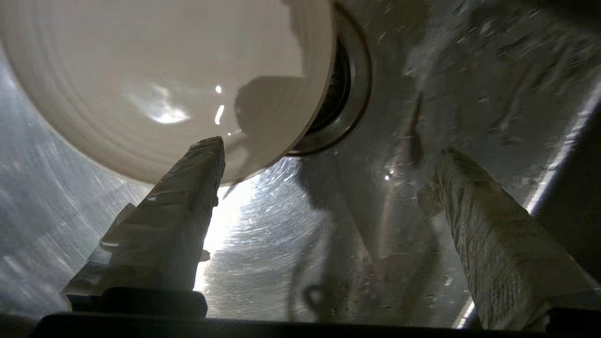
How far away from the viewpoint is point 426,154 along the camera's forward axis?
0.811 ft

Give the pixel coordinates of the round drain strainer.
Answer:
(350, 93)

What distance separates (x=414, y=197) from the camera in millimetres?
258

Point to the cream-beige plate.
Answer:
(165, 80)
